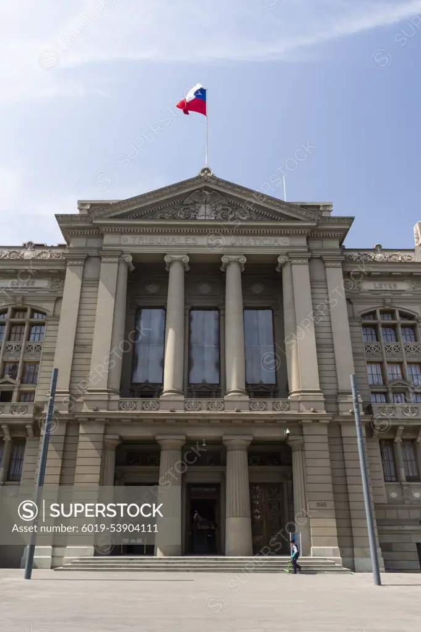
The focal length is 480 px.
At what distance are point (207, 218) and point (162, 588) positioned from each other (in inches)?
912

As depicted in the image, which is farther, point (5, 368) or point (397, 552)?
point (5, 368)

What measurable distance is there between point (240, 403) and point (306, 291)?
8.75 meters

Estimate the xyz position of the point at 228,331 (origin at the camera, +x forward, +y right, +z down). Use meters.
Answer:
(30.19, 1.16, 0.98)

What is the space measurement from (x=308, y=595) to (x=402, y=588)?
4.80 meters

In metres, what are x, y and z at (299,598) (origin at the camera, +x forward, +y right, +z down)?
(14.56, 2.72, 8.65)

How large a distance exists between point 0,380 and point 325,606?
25.6m

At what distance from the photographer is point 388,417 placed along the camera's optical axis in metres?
29.9

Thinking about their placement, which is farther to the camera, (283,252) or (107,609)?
(283,252)

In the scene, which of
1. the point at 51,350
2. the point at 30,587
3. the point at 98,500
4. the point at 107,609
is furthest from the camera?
the point at 51,350

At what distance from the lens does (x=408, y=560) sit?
27.6 meters

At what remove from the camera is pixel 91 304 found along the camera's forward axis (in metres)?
31.3

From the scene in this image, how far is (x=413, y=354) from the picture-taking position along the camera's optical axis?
3315 cm

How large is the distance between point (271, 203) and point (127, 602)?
86.3 feet

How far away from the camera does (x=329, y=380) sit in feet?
96.6

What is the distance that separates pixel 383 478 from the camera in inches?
1159

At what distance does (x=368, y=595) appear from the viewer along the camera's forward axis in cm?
1567

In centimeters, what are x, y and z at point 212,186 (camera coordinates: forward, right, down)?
(3360, 15, -914)

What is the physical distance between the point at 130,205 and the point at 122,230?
6.31 feet

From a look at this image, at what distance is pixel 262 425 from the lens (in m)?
27.9

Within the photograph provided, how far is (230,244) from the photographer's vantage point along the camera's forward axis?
32.6 metres

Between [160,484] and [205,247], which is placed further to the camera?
[205,247]

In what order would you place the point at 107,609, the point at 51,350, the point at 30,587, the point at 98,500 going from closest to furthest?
the point at 107,609
the point at 30,587
the point at 98,500
the point at 51,350
